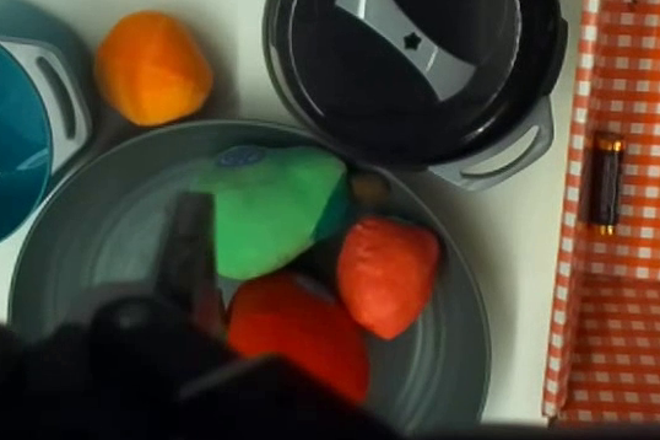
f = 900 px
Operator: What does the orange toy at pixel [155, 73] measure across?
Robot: Best guess: 5.0 cm.
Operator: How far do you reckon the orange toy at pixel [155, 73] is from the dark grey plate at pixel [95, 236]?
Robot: Estimated: 11.4 cm.
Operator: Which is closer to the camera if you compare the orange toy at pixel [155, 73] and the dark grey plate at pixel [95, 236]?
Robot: The orange toy is nearer the lens.
